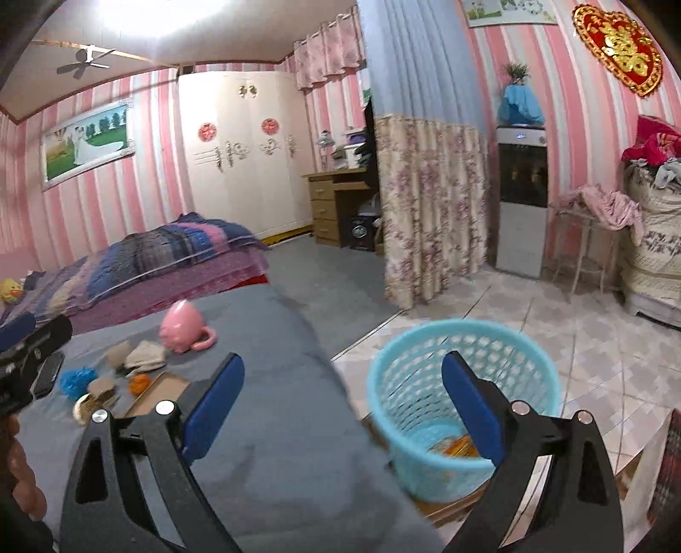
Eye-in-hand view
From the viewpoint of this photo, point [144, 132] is 205.9 centimetres away.
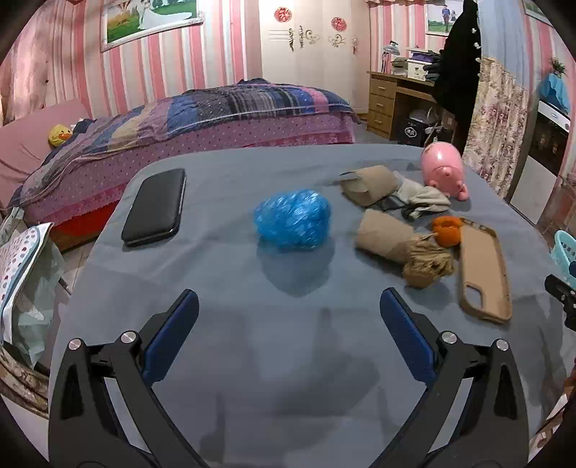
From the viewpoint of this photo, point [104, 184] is 79.5 centimetres away.
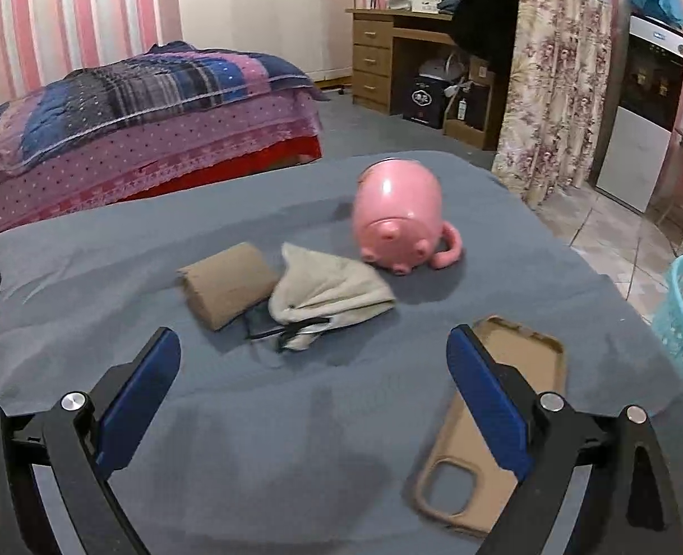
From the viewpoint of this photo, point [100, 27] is 165.2 centimetres away.
